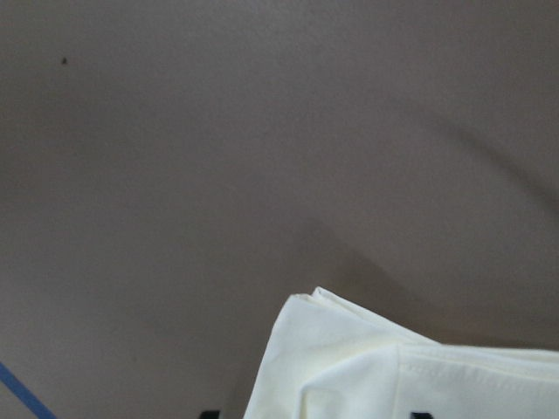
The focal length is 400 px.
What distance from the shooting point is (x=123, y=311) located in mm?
248

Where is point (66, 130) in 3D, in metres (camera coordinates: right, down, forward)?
(-0.132, -0.048, 0.248)

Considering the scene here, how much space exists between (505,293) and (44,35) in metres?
0.30

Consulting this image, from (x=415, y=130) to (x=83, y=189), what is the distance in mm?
196

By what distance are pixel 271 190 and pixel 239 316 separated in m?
0.07

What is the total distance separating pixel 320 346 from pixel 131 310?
118 millimetres

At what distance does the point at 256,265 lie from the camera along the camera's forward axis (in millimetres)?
226

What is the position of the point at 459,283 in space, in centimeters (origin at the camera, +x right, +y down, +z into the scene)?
(8.9, 3.7, 20.1)

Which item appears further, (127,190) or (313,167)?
(127,190)

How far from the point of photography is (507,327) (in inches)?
7.74

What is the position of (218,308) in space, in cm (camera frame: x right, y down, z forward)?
(-3.6, 5.8, 23.3)

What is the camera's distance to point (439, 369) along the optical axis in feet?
0.64

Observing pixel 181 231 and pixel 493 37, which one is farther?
pixel 181 231

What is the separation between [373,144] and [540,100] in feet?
0.26

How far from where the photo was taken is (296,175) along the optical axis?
0.22 meters

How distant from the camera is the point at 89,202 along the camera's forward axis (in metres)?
0.25

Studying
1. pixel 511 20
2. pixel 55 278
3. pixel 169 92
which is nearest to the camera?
pixel 511 20

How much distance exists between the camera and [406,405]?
19.8 centimetres

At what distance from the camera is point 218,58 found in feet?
0.73

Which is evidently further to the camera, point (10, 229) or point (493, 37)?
point (10, 229)

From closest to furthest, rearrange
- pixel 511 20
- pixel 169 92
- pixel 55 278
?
pixel 511 20, pixel 169 92, pixel 55 278

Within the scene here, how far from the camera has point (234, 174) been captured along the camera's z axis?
225 millimetres

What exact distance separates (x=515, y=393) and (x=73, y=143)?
10.90 inches
